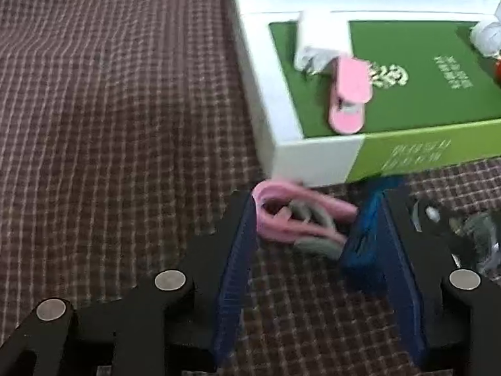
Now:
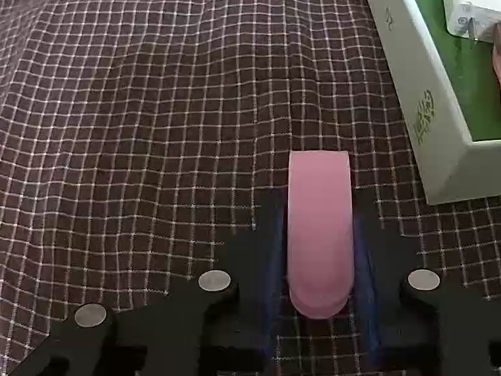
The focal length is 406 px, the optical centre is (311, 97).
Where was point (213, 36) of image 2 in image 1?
[119, 79]
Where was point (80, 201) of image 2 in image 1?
[27, 200]
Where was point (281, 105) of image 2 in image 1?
[165, 128]
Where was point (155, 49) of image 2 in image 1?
[77, 90]
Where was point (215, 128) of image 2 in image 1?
[121, 146]
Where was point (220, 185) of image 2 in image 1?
[124, 184]
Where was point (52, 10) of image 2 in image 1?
out of view
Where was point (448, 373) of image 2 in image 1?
on the gripper
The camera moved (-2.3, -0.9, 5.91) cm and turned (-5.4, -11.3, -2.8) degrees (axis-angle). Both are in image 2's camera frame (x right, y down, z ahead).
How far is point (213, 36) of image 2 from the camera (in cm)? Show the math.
Same point in image 1: (119, 79)
Lens distortion: too large to triangulate
Estimated depth: about 17.2 cm
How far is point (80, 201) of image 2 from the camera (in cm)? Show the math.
Same point in image 1: (27, 200)
Lens distortion: too large to triangulate
Estimated depth: about 12.2 cm
